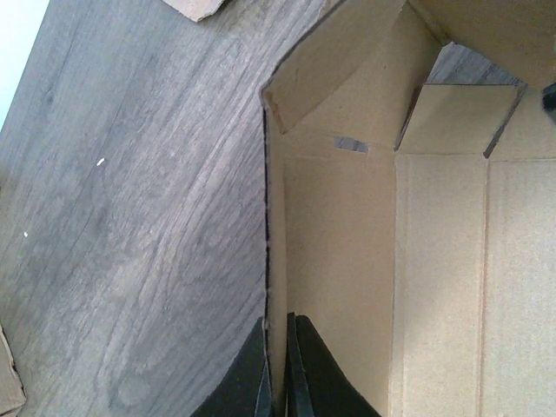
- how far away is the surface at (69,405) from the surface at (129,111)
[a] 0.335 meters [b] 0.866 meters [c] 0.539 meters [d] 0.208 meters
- [a] 0.335 meters
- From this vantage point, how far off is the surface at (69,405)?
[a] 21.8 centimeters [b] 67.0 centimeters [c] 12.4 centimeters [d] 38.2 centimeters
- [d] 38.2 centimeters
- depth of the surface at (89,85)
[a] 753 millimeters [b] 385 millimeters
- [b] 385 millimeters
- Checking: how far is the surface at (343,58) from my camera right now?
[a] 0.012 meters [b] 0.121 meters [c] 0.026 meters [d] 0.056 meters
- [b] 0.121 meters
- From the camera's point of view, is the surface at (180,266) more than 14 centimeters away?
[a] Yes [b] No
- [a] Yes
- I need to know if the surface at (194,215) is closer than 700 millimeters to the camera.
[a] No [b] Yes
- [b] Yes
